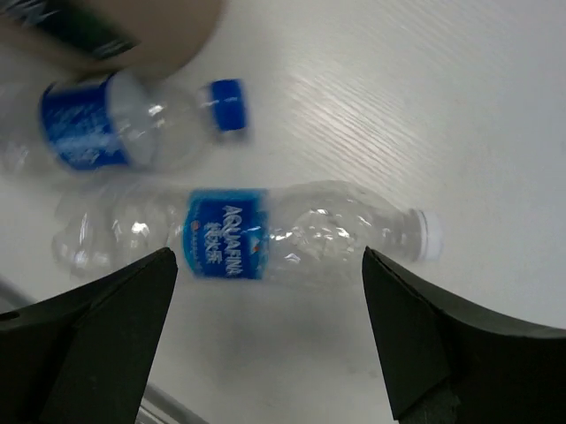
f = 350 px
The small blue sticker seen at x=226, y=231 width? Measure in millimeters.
Close to 47 millimeters.
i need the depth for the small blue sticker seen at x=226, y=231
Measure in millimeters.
Maybe 189 millimeters.
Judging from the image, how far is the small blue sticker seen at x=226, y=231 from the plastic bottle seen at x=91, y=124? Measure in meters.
Looks like 0.097 meters.
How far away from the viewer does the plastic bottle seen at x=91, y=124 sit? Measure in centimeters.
Maybe 19.1 centimeters.
